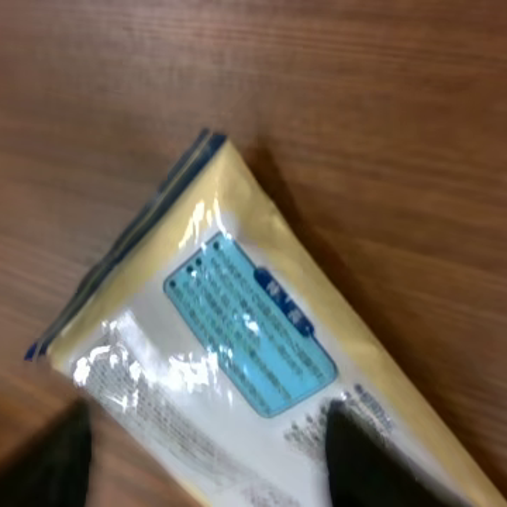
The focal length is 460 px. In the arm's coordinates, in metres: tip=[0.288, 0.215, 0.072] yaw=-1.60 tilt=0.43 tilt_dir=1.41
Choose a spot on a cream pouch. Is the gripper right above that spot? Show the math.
Cream pouch: at (207, 335)
Spot straight below the gripper: (278, 312)
Gap right in the image ≈ -0.023 m
Gap up in the image ≈ -0.013 m
Image right, in the arm's axes = (cos(yaw), sin(yaw)) = (cos(-1.60), sin(-1.60)) = (-0.029, -1.000)
Image up, in the arm's axes = (-sin(yaw), cos(yaw)) = (1.000, -0.029)
Move = gap right × image right + gap up × image up = -0.023 × (-0.029, -1.000) + (-0.013) × (1.000, -0.029) = (-0.012, 0.023) m
Target = tip + move = (0.288, 0.215) + (-0.012, 0.023) = (0.276, 0.238) m
Distance to move = √((-0.012)² + 0.023²) = 0.026 m
Lined up (within 0.02 m)? 0.026 ≥ 0.02, so no
